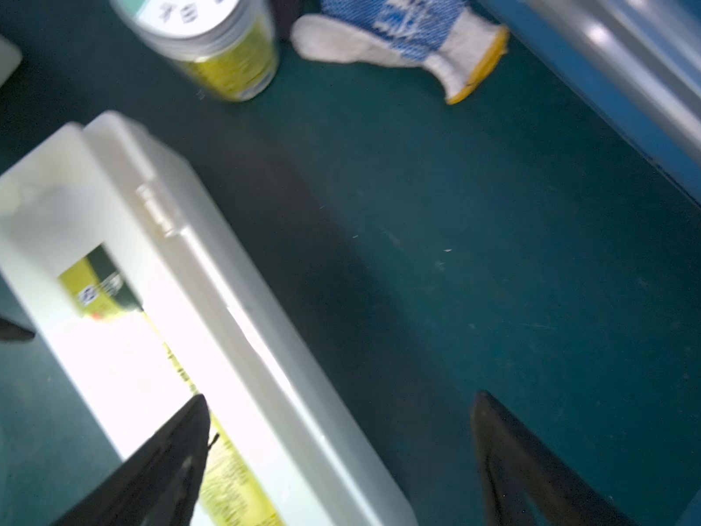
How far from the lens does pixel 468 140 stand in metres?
0.258

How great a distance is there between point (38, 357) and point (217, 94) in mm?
251

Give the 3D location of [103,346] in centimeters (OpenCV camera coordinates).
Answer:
(-13.3, 4.2, 15.1)

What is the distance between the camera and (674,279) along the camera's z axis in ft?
0.911

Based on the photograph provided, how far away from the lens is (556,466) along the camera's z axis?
68 millimetres

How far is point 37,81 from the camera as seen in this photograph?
0.225 metres

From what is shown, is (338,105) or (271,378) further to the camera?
(338,105)

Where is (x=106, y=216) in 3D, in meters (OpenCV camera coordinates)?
(-0.128, -0.023, 0.146)

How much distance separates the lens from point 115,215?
146 millimetres

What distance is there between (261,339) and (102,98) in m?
0.241

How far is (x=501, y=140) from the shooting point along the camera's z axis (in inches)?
10.26

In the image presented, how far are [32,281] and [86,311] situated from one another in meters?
0.033

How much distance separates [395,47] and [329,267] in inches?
6.63

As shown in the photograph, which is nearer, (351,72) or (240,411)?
(240,411)

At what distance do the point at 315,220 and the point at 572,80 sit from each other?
0.802ft

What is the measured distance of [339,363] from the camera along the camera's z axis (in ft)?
0.834

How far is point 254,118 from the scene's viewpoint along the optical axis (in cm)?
24.2

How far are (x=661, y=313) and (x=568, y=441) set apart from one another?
13.3 centimetres

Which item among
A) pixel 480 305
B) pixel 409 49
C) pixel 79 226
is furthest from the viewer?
pixel 480 305

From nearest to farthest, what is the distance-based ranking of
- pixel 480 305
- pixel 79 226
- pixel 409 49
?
pixel 79 226 < pixel 409 49 < pixel 480 305

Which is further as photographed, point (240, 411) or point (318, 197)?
point (318, 197)

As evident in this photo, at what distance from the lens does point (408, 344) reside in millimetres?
259

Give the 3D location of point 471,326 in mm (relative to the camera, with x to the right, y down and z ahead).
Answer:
(104, 50, 263)
